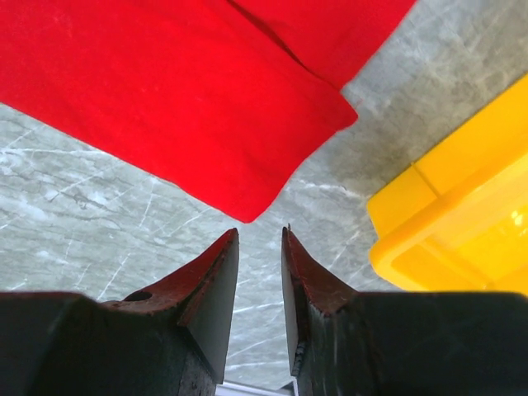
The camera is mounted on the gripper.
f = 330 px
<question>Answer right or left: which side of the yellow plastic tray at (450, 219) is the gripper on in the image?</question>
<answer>left</answer>
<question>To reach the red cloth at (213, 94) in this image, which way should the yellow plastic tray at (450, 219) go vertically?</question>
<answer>up</answer>
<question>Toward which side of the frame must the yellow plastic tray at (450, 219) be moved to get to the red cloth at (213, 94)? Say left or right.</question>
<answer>left</answer>
